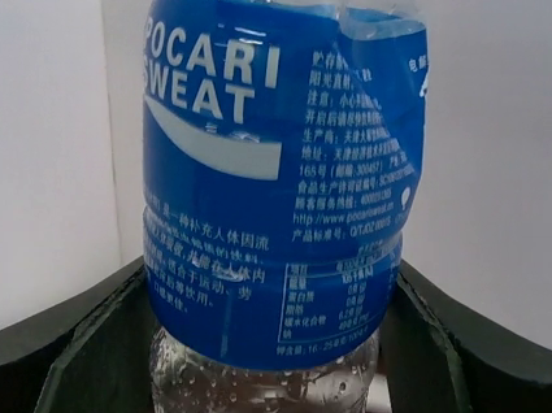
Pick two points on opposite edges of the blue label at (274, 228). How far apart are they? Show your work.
Real size: about 6.8 cm
Edges: (266, 369), (289, 8)
Size in the image = sqrt((289 - 266)^2 + (369 - 8)^2) = 362 px
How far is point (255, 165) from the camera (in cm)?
8.9
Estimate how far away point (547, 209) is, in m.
0.33
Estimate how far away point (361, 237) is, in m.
0.10
